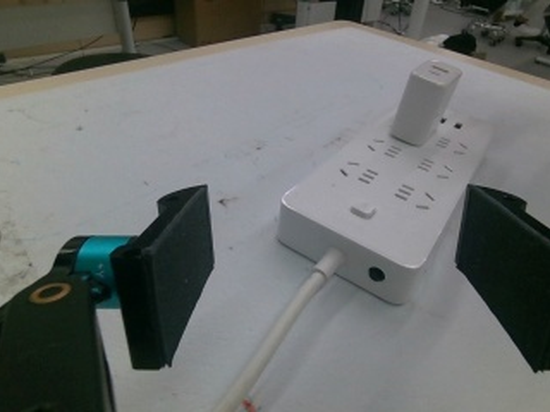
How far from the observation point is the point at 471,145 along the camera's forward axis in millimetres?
283

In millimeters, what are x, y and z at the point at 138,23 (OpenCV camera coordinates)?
(-902, -1216, 2537)

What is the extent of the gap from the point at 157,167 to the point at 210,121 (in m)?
0.085

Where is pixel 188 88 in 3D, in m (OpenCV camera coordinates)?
(-0.091, -0.124, 0.402)

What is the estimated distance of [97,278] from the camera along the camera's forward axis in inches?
3.21

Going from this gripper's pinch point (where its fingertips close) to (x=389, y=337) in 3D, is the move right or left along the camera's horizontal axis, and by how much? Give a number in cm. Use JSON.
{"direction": "right", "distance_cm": 3.9}

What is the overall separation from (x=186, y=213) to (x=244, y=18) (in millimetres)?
2965

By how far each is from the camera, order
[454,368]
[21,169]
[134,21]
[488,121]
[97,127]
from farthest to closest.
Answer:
[134,21]
[488,121]
[97,127]
[21,169]
[454,368]

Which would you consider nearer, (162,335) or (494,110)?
(162,335)

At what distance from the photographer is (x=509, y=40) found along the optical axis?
10.451 feet

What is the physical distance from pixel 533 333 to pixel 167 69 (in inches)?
17.62

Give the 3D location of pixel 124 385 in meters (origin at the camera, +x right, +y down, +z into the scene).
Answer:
(-0.062, 0.075, 0.160)

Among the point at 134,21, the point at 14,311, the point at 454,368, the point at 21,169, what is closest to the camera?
the point at 14,311

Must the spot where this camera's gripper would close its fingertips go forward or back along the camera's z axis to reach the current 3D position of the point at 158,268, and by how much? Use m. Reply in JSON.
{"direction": "back", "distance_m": 0.035}

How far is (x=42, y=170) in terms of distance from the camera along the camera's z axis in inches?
10.78

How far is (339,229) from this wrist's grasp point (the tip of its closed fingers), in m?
0.087

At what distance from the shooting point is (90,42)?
7.156 feet

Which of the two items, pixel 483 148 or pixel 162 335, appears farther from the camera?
pixel 483 148

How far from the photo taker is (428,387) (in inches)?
6.42

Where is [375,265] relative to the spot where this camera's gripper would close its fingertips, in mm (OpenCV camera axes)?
(34, 23, 78)

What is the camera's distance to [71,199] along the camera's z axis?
9.85 inches

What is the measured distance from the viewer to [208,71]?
0.443 m

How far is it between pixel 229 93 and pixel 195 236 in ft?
1.074

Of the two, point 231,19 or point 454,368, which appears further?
point 231,19

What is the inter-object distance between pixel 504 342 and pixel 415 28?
2.700 metres

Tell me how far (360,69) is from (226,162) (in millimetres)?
285

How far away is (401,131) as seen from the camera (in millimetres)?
277
